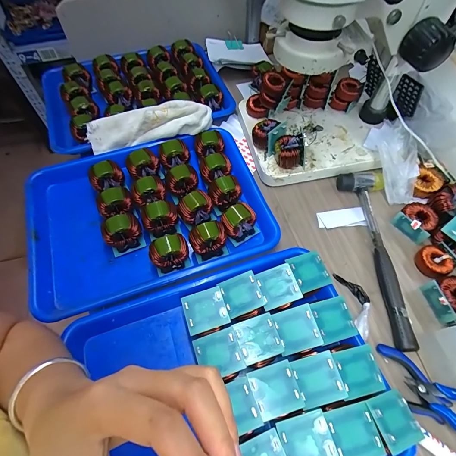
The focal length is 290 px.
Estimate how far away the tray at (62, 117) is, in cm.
55.4
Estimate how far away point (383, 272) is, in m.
0.393
